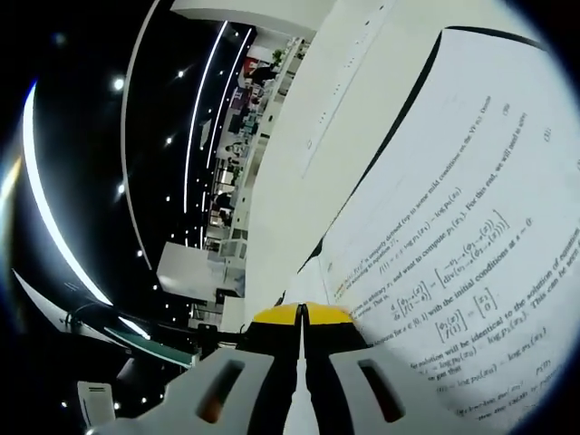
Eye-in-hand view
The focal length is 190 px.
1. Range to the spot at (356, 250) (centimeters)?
10.1 centimeters
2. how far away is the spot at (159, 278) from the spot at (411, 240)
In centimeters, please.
491.7 centimeters
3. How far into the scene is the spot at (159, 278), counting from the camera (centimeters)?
347.7 centimeters
